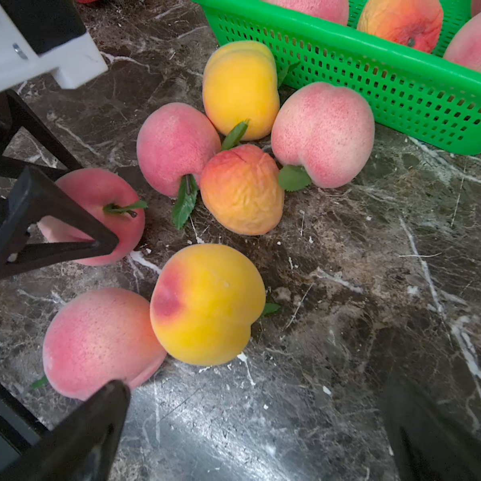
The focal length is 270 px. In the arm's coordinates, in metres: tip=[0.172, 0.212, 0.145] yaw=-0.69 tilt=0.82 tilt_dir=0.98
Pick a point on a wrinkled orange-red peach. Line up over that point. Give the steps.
Wrinkled orange-red peach: at (243, 189)
Where the gripper would land: (277, 364)
Offset right in the picture ~ -0.020 m
Offset up in the picture ~ 0.116 m
Picture right, in the arm's axes = (cos(yaw), sin(yaw)) = (cos(-0.69), sin(-0.69)) = (0.771, -0.637)
Picture up, in the arm's axes = (-sin(yaw), cos(yaw)) = (0.637, 0.771)
Move = offset right * picture right + offset up * picture up = -0.020 * (0.771, -0.637) + 0.116 * (0.637, 0.771) = (0.058, 0.102) m
Target = tip + move = (0.172, 0.212) + (0.058, 0.102) = (0.230, 0.314) m
Distance to move = sqrt(0.058**2 + 0.102**2) = 0.117 m
Already lined up (within 0.02 m)? 0.117 >= 0.02, so no
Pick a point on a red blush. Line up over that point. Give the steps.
Red blush: at (169, 302)
Where the gripper would land: (277, 364)
Offset right in the picture ~ -0.065 m
Offset up in the picture ~ 0.038 m
Picture right, in the arm's axes = (cos(yaw), sin(yaw)) = (cos(-0.69), sin(-0.69)) = (0.771, -0.637)
Picture up, in the arm's axes = (-sin(yaw), cos(yaw)) = (0.637, 0.771)
Move = offset right * picture right + offset up * picture up = -0.065 * (0.771, -0.637) + 0.038 * (0.637, 0.771) = (-0.026, 0.071) m
Target = tip + move = (0.172, 0.212) + (-0.026, 0.071) = (0.146, 0.283) m
Distance to move = sqrt((-0.026)**2 + 0.071**2) = 0.076 m
Already lined up (within 0.02 m)? 0.076 >= 0.02, so no
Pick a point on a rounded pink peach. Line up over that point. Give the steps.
Rounded pink peach: at (101, 342)
Where the gripper would land: (277, 364)
Offset right in the picture ~ -0.110 m
Offset up in the picture ~ 0.014 m
Picture right, in the arm's axes = (cos(yaw), sin(yaw)) = (cos(-0.69), sin(-0.69)) = (0.771, -0.637)
Picture up, in the arm's axes = (-sin(yaw), cos(yaw)) = (0.637, 0.771)
Move = offset right * picture right + offset up * picture up = -0.110 * (0.771, -0.637) + 0.014 * (0.637, 0.771) = (-0.076, 0.081) m
Target = tip + move = (0.172, 0.212) + (-0.076, 0.081) = (0.096, 0.293) m
Distance to move = sqrt((-0.076)**2 + 0.081**2) = 0.111 m
Already lined up (within 0.02 m)? 0.111 >= 0.02, so no
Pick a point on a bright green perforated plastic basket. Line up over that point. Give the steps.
Bright green perforated plastic basket: at (415, 96)
Where the gripper would land: (277, 364)
Offset right in the picture ~ 0.116 m
Offset up in the picture ~ 0.186 m
Picture right, in the arm's axes = (cos(yaw), sin(yaw)) = (cos(-0.69), sin(-0.69)) = (0.771, -0.637)
Picture up, in the arm's axes = (-sin(yaw), cos(yaw)) = (0.637, 0.771)
Move = offset right * picture right + offset up * picture up = 0.116 * (0.771, -0.637) + 0.186 * (0.637, 0.771) = (0.208, 0.070) m
Target = tip + move = (0.172, 0.212) + (0.208, 0.070) = (0.380, 0.282) m
Distance to move = sqrt(0.208**2 + 0.070**2) = 0.219 m
Already lined up (within 0.02 m)? 0.219 >= 0.02, so no
